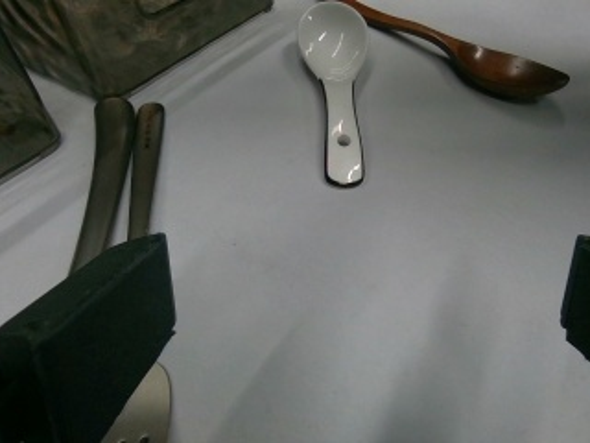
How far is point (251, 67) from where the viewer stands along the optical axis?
23.8cm

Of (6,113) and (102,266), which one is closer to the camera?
(102,266)

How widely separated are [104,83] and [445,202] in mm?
174

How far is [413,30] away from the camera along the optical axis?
0.254m

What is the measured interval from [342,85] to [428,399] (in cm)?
15.1

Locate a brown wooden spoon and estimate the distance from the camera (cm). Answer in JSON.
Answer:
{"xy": [495, 71], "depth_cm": 21.7}

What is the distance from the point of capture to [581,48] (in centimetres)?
25.9

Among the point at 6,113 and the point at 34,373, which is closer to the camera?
the point at 34,373

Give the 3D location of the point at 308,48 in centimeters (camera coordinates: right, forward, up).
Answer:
(0.8, 22.9, 9.9)

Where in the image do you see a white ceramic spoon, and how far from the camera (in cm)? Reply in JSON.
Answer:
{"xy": [338, 83], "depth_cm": 20.4}

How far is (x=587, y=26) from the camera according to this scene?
0.921 ft

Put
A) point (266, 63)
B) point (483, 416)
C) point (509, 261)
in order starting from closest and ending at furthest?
1. point (483, 416)
2. point (509, 261)
3. point (266, 63)

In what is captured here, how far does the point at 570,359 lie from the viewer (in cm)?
12.8

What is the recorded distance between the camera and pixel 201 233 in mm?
162

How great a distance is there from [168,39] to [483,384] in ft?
0.727

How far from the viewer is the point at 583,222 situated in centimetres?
16.5

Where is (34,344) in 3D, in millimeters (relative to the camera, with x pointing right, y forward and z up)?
(-33, 54, -16)

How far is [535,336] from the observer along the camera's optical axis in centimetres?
13.3

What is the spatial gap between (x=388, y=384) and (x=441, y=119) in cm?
14.5
